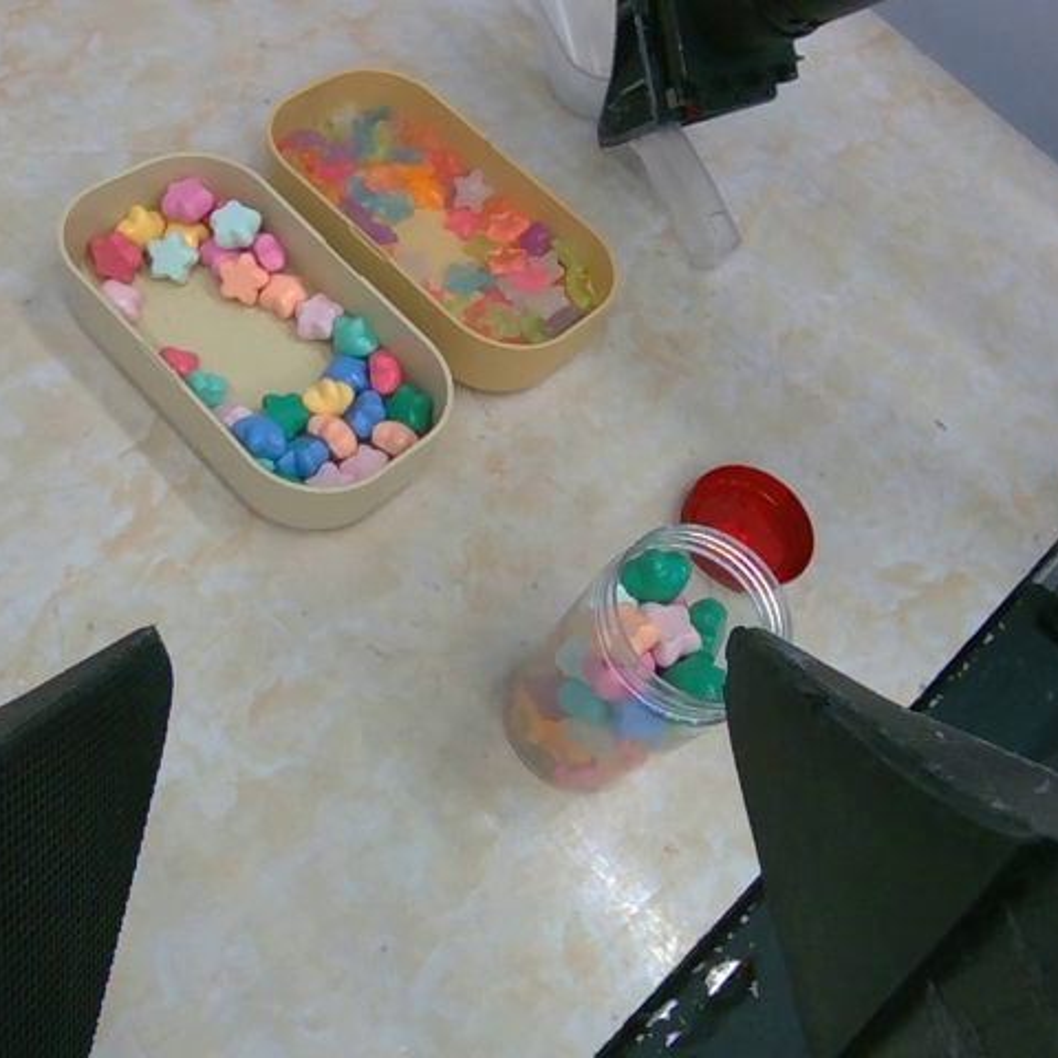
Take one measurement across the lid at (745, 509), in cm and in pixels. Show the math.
Actual span ≈ 6.3 cm
Edge pixels: (699, 481), (812, 550)
Apparent span = √((812 − 699)² + (550 − 481)²) = 132 px
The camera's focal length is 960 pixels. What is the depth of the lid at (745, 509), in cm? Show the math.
Distance = focal length × actual span ÷ apparent span = 960 × 6.3 ÷ 132 = 45.8 cm
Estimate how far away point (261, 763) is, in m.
0.366
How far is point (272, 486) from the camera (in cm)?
38.0
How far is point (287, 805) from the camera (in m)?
0.362
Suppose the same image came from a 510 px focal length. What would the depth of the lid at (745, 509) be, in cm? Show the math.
Distance = focal length × actual span ÷ apparent span = 510 × 6.3 ÷ 132 = 24.3 cm
